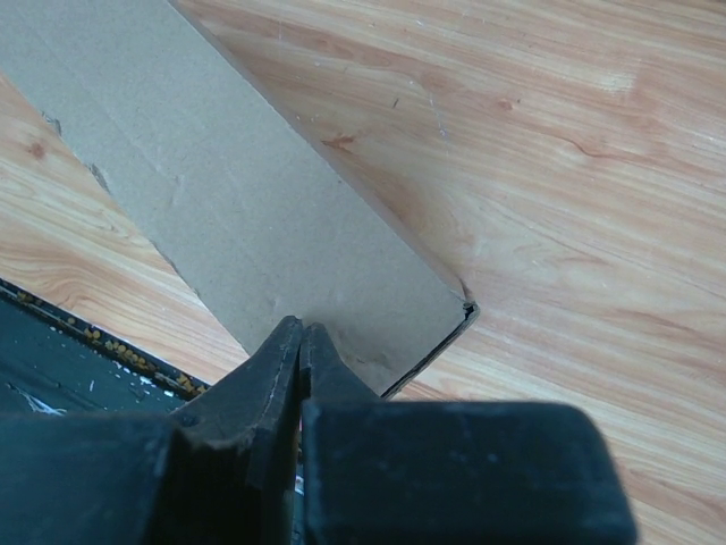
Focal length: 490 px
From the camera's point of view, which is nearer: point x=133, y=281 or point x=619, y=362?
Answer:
Closer: point x=619, y=362
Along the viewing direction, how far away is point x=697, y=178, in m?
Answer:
Point x=697, y=178 sits about 0.308 m away.
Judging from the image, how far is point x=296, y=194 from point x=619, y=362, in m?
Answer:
That's roughly 0.257 m.
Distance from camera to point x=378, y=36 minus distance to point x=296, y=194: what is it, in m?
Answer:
That's about 0.184 m.
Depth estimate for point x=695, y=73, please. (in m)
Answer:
I'd say 0.306 m.
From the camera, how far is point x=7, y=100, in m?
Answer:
It's roughly 0.390 m from the lens.
